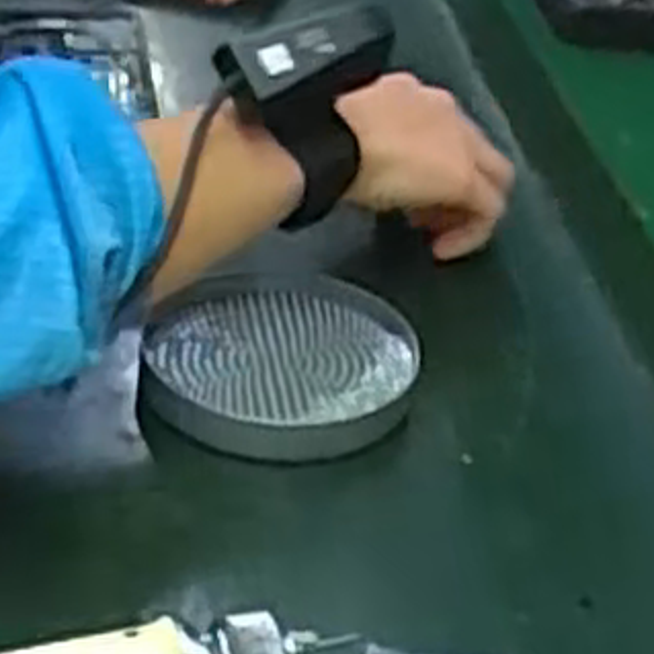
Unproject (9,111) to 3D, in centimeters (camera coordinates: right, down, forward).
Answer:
(-10.6, -7.2, 49.0)

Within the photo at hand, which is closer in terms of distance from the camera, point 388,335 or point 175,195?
point 175,195

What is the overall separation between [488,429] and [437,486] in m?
0.045

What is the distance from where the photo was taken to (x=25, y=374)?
0.467m

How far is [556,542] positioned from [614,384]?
4.51 inches

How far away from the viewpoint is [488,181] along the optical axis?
2.375ft

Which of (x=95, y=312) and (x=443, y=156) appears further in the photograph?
(x=443, y=156)

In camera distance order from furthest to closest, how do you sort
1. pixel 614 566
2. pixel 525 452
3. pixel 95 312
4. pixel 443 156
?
1. pixel 443 156
2. pixel 525 452
3. pixel 614 566
4. pixel 95 312

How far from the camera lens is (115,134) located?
511 mm

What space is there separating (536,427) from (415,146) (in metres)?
0.140

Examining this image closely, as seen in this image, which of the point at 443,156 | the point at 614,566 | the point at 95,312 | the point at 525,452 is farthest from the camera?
the point at 443,156

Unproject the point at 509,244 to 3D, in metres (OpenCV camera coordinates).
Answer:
(0.093, -0.042, 0.761)

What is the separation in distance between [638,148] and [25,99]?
473mm

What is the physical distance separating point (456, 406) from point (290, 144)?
0.131 m

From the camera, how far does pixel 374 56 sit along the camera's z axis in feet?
1.997

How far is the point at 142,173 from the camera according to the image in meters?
0.511

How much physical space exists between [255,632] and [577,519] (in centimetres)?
17.0

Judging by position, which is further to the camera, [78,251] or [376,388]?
[376,388]

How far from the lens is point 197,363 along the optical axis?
2.054 ft

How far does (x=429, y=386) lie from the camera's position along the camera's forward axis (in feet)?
2.089

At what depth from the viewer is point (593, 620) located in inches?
21.12

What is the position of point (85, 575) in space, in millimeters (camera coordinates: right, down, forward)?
(-89, 91, 546)

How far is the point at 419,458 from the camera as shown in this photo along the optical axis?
0.608 meters
